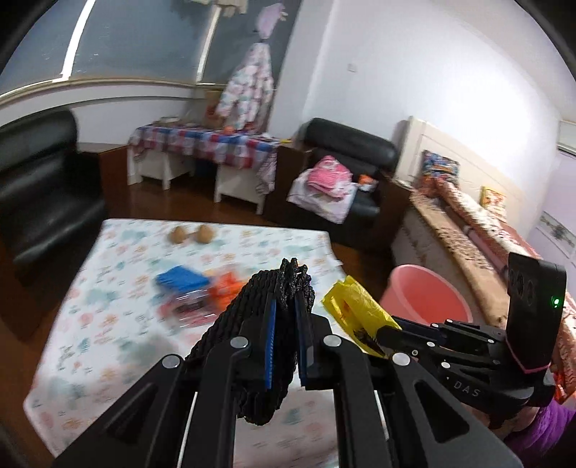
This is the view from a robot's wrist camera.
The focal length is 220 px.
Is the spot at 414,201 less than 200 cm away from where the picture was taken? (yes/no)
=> yes
